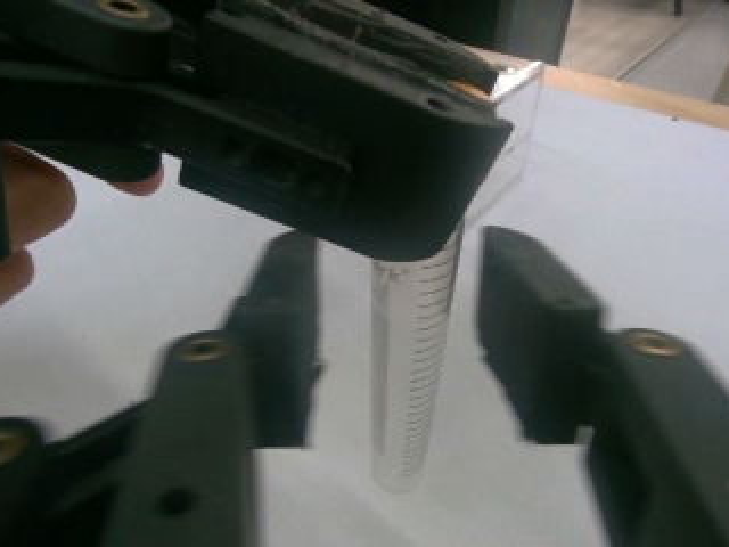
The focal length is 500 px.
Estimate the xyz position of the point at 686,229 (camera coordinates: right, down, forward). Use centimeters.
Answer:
(18.2, -2.5, 27.8)

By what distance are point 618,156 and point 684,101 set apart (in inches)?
6.67

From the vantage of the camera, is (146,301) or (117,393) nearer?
(117,393)

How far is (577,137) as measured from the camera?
35.7 cm

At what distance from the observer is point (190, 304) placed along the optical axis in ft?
0.80

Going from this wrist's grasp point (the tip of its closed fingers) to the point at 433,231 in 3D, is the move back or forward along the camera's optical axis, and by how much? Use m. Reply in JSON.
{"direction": "back", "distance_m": 0.047}

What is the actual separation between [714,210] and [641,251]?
0.07 m

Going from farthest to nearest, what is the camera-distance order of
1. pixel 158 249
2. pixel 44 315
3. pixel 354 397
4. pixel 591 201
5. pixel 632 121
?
pixel 632 121 > pixel 591 201 > pixel 158 249 > pixel 44 315 > pixel 354 397

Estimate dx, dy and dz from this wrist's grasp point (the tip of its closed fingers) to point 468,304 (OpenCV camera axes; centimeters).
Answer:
(4.2, 0.8, 12.9)

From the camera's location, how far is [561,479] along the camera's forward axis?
176 millimetres

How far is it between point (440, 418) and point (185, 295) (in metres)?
0.14

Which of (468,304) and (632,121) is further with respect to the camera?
(632,121)

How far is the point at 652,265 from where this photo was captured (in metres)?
0.26

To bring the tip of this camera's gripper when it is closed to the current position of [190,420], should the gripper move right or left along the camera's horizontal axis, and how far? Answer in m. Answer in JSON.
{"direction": "left", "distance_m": 0.029}

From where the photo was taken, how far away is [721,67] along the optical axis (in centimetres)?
218.7

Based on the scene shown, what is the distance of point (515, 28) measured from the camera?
1527 mm

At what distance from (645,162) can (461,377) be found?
0.736ft

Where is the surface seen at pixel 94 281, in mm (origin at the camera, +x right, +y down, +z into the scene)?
(-141, 4, 258)

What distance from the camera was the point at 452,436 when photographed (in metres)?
0.19

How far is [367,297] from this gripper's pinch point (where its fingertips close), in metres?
0.13

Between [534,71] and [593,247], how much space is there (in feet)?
0.33

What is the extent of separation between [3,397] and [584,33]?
2.99 metres

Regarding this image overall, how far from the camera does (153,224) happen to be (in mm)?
293

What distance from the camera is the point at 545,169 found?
32.7cm

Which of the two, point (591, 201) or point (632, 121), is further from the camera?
point (632, 121)

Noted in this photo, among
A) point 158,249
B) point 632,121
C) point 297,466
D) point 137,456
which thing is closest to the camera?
point 137,456

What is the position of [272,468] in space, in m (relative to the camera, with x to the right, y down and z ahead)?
(-0.034, 0.072, 0.182)
